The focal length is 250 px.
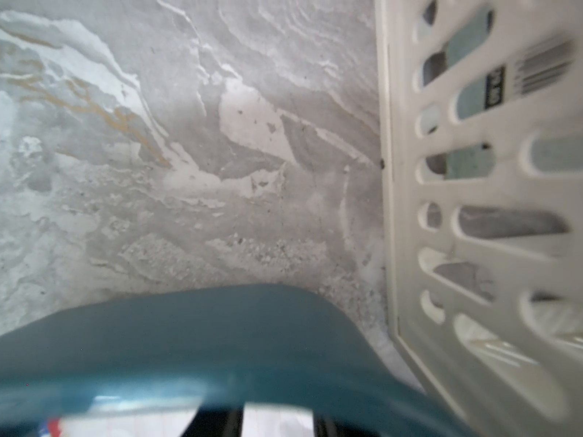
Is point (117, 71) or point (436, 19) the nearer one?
point (436, 19)

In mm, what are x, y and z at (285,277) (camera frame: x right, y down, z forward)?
(-3, 22, 99)

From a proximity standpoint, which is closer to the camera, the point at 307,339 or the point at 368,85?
the point at 307,339

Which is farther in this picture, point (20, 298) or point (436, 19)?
point (20, 298)

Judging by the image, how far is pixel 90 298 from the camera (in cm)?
9.8

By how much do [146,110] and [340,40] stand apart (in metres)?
0.08

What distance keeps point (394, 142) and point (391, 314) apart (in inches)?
2.37

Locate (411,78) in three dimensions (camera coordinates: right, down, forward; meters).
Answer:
(0.038, -0.041, 0.078)

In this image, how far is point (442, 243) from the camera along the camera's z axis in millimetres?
65

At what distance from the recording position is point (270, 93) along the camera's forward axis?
0.09 meters

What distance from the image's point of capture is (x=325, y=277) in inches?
3.90

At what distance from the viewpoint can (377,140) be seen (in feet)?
0.31

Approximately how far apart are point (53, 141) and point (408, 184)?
5.28 inches

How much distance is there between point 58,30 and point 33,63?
0.052 ft

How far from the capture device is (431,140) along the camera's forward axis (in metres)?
0.07

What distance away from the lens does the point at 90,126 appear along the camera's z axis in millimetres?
92

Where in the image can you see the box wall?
(210, 332)

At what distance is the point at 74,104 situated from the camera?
0.09 m
